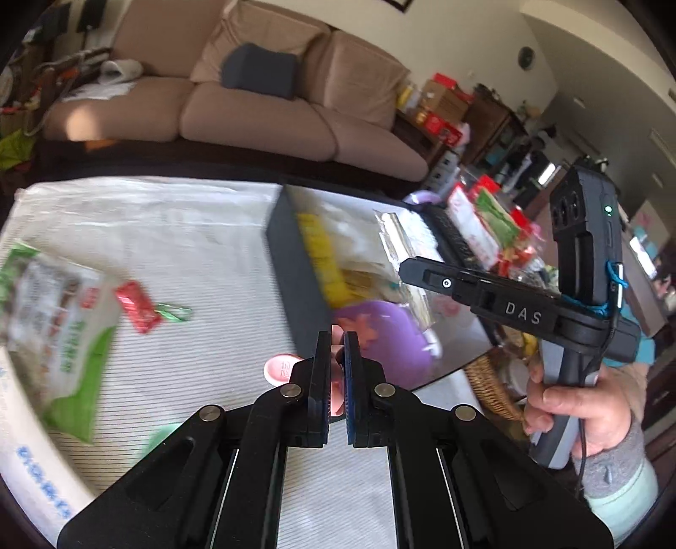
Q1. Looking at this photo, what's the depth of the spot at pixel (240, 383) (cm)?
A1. 26.9 centimetres

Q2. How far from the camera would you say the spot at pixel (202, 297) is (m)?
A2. 0.314 metres

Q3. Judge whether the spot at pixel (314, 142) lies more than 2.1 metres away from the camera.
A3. no

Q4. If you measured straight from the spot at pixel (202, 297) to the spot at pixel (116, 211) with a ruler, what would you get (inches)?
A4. 9.0 inches

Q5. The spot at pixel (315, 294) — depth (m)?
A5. 0.267 metres

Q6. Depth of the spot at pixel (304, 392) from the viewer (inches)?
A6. 3.2 inches

